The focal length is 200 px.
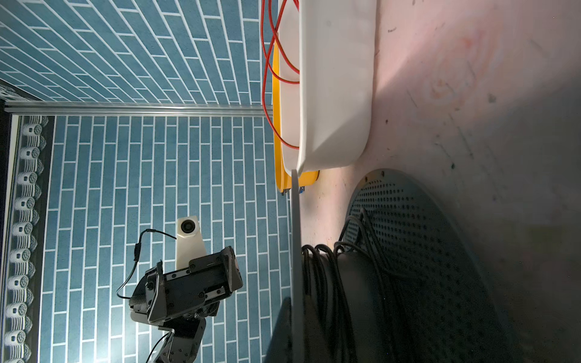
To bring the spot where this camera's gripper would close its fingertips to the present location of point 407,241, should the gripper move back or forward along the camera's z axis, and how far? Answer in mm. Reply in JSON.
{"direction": "forward", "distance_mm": 29}

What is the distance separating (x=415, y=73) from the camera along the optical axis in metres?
0.127

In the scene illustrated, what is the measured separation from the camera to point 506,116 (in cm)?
8.1

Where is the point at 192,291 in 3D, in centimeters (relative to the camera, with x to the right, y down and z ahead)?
(-15.2, 14.0, 30.2)

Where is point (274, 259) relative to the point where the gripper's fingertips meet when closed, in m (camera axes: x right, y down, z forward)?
(-0.079, 0.199, 0.692)

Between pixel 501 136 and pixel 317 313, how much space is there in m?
0.116

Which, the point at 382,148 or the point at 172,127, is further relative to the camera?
the point at 172,127

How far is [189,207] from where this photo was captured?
75.8 centimetres

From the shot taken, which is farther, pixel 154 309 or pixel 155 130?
pixel 155 130

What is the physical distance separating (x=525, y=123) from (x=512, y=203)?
28 mm

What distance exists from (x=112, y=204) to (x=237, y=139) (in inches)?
19.21

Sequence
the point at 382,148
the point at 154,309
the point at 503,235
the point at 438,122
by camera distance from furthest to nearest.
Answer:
1. the point at 154,309
2. the point at 382,148
3. the point at 438,122
4. the point at 503,235

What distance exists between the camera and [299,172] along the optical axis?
7.03 inches

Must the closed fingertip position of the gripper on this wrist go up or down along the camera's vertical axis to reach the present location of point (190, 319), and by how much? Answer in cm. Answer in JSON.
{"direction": "down", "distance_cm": 16.4}

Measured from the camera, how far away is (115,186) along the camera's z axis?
28.69 inches

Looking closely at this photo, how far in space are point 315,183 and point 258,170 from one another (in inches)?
18.91

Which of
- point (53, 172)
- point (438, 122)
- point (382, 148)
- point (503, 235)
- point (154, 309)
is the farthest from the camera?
point (53, 172)

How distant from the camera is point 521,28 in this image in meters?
0.076

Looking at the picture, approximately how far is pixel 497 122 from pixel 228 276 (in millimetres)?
322

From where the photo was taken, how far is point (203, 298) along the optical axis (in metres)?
0.300

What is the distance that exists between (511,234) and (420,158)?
2.26 inches

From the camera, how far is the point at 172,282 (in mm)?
302

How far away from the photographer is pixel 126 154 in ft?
2.448

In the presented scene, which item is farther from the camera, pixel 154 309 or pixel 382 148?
pixel 154 309

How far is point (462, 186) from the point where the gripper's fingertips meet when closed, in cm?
9.8

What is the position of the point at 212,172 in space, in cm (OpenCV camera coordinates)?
(-31.8, -6.3, 78.5)

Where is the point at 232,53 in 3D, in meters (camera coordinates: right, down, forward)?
(-0.168, -0.342, 0.546)
